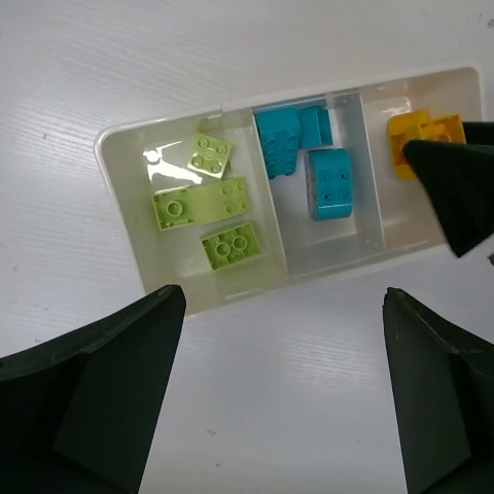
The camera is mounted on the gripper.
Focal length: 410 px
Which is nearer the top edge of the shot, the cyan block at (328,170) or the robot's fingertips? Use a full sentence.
The cyan block at (328,170) is nearer the top of the shot than the robot's fingertips.

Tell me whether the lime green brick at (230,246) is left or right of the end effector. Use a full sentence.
For alignment with the lime green brick at (230,246), the direction of travel is left.

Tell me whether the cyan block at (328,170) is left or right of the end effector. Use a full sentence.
For alignment with the cyan block at (328,170), the direction of travel is right.

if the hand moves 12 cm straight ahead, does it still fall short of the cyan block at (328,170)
Yes

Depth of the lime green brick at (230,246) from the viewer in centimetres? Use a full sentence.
The lime green brick at (230,246) is at a depth of 36.2 cm.

